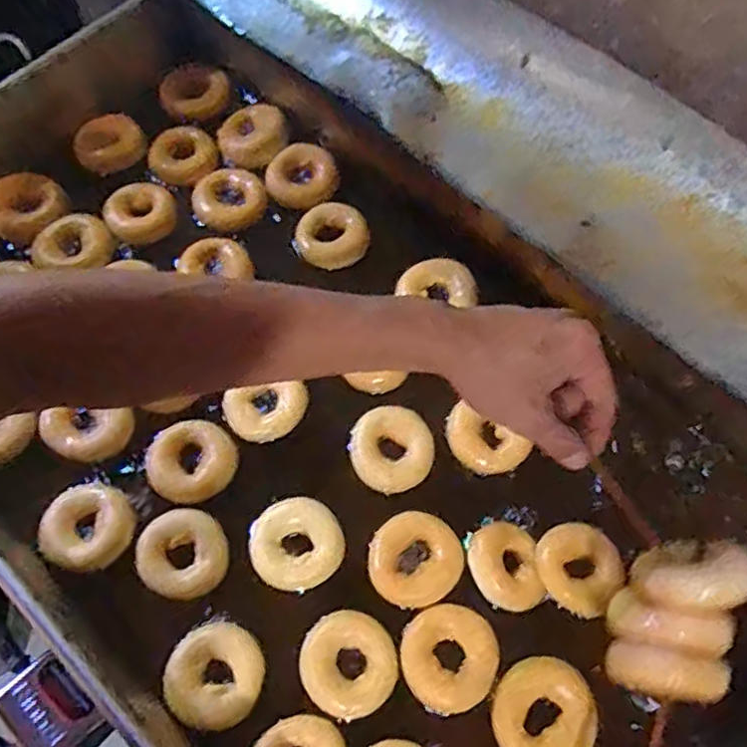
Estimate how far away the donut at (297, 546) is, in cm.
54.4
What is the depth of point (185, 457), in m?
0.566
